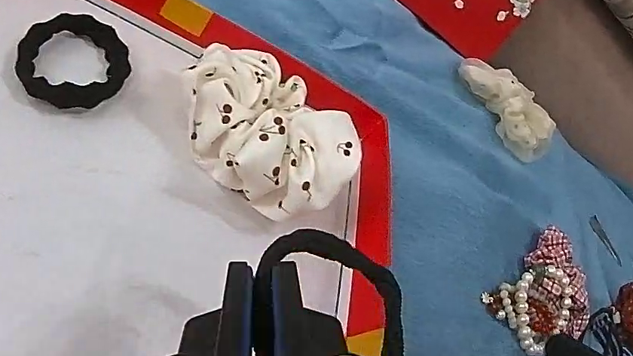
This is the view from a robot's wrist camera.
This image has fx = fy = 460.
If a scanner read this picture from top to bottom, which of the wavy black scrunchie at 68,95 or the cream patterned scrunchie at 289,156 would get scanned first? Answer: the wavy black scrunchie
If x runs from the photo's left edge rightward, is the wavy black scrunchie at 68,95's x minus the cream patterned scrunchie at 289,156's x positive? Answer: no
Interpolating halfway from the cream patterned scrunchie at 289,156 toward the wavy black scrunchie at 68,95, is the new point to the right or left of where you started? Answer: left
